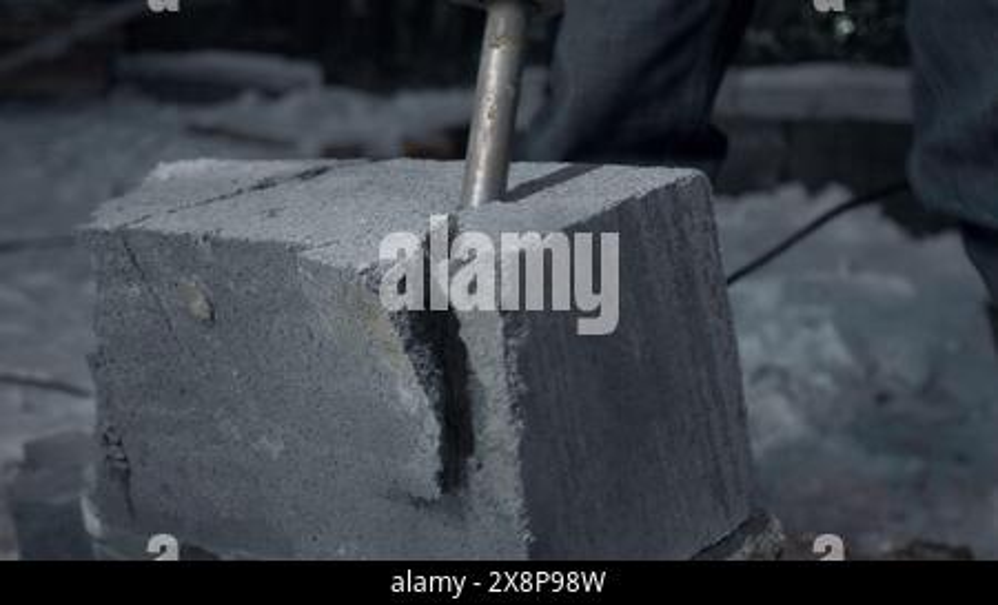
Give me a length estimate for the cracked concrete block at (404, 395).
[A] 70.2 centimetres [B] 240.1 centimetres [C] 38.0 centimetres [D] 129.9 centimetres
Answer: C
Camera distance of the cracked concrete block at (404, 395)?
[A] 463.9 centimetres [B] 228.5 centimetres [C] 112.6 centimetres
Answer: C
